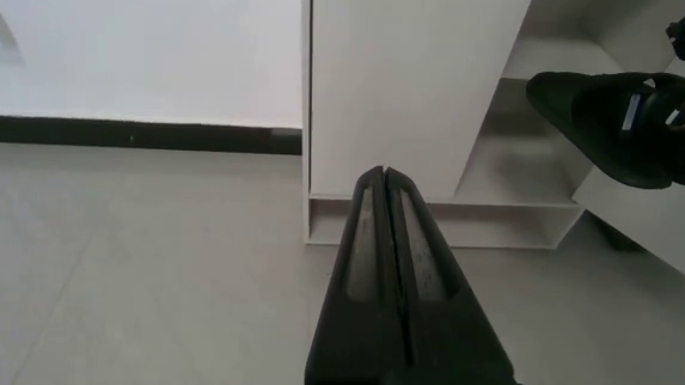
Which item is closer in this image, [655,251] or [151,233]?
[655,251]

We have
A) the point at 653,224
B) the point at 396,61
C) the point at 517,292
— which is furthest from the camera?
the point at 517,292

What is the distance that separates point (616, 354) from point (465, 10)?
0.573 metres

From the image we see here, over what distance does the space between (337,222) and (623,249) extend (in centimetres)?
55.7

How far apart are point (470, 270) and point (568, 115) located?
0.373 metres

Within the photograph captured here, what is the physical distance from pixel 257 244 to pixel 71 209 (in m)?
0.339

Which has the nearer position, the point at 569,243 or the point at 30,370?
the point at 30,370

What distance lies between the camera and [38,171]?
742 millimetres

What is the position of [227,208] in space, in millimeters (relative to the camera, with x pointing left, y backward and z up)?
(212, -722, -30)

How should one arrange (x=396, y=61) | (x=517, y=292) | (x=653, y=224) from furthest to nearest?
1. (x=517, y=292)
2. (x=653, y=224)
3. (x=396, y=61)

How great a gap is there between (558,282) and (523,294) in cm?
7.9

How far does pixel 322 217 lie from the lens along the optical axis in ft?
2.322

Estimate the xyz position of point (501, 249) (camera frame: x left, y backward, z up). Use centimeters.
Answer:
(-29.7, -71.6, -10.6)

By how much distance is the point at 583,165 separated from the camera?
23.99 inches

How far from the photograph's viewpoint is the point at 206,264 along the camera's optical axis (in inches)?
25.35

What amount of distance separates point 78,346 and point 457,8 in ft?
2.145

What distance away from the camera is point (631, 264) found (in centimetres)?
71.3

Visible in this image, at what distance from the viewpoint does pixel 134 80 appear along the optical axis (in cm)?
71.2

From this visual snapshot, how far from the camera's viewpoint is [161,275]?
62.6cm

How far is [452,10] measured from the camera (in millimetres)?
403

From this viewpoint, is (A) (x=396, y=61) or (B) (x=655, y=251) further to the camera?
(B) (x=655, y=251)

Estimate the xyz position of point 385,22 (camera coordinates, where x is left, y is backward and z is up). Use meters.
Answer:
(-0.045, -0.409, 0.179)

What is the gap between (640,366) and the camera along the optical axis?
582 mm
